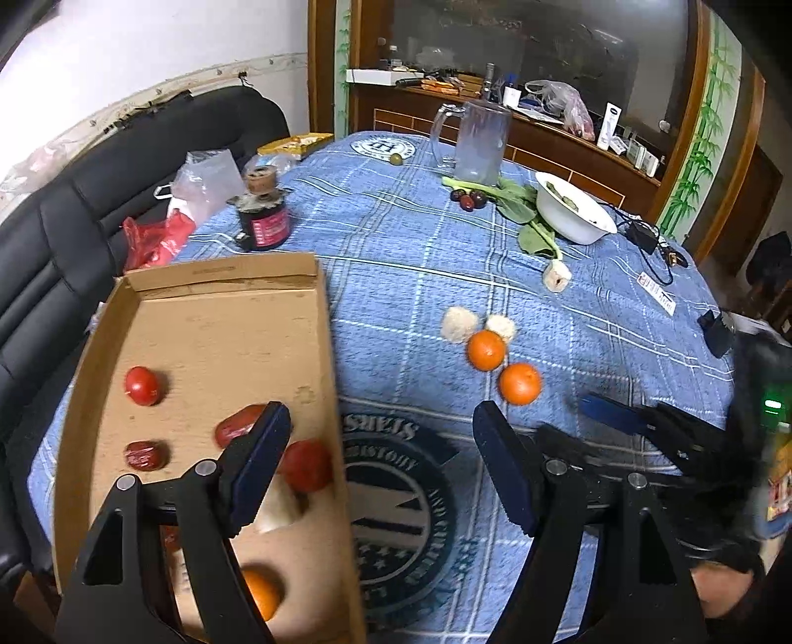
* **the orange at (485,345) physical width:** 31 mm.
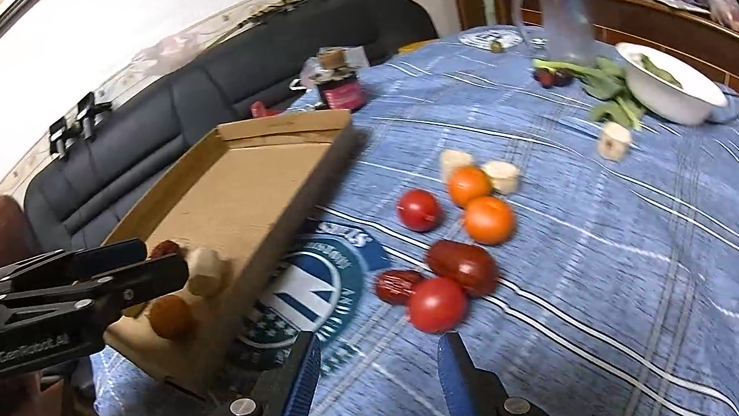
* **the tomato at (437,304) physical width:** 32 mm.
